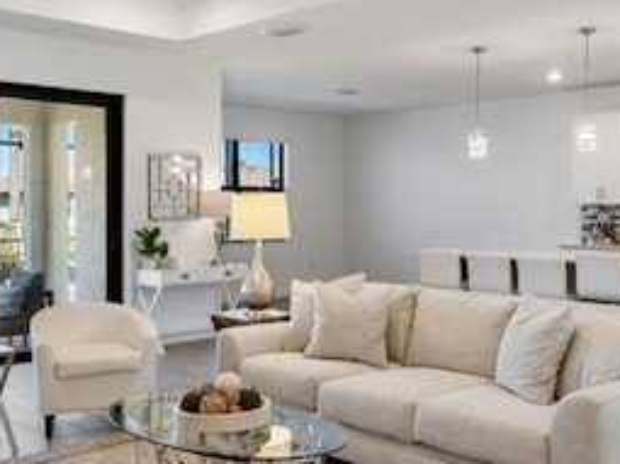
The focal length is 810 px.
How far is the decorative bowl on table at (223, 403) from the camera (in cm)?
303.6
